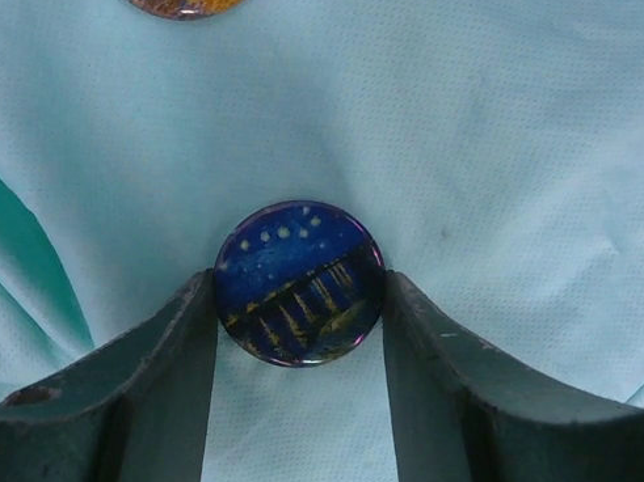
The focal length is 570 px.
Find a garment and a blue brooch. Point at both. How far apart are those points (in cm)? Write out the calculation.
Garment: pixel (542, 76), depth ~ 13.9 cm
Blue brooch: pixel (298, 262), depth ~ 13.9 cm
Gap in the image plane ~ 7.6 cm
Depth gap = 13.9 - 13.9 = 0.0 cm
Straight-line distance = sqrt(gap in the image plane**2 + depth gap**2) = sqrt(7.6**2 + 0.0**2) = 7.6 cm
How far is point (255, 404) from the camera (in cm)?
15.0
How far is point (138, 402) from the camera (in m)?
0.074
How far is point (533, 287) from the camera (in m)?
0.151
